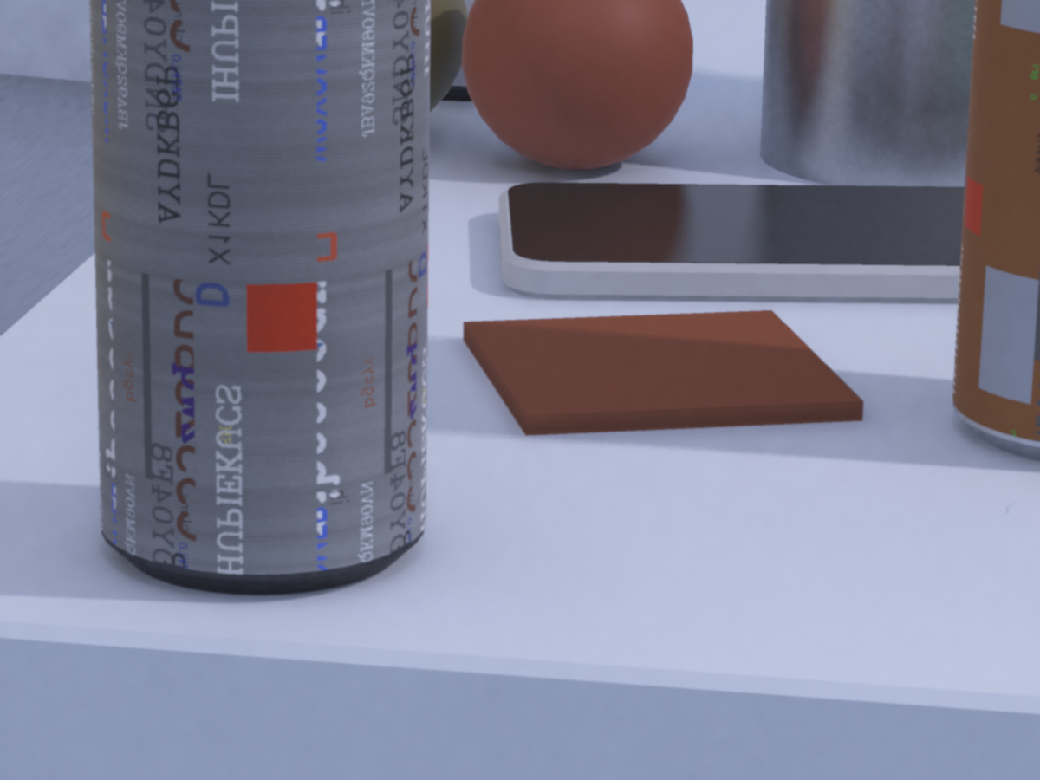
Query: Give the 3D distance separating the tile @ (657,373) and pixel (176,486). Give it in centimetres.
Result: 14.1
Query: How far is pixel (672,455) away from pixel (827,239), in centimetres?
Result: 13.4
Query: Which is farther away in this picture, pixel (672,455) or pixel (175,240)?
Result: pixel (672,455)
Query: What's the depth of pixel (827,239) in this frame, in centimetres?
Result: 71.1
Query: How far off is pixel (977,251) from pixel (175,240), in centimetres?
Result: 16.2
